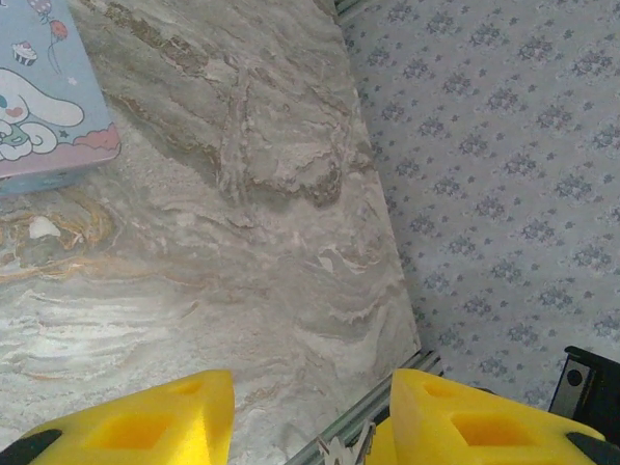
camera depth of the spot at pixel (492, 53):
27 inches
the table at pixel (230, 249) / the spot at pixel (145, 12) distance:
11 inches
the table at pixel (230, 249) depth from viewpoint:
18 inches
farther from lens, the spot at pixel (164, 212) or the cartoon box at pixel (21, 92):
the spot at pixel (164, 212)
distance between the cartoon box at pixel (21, 92) and the spot at pixel (161, 29):
9 inches
measured depth of the spot at pixel (149, 346):
14 inches
the spot at pixel (158, 208) distance from viewpoint:
16 inches
the spot at pixel (161, 29) to the spot at pixel (78, 124) depth separation:
7 inches
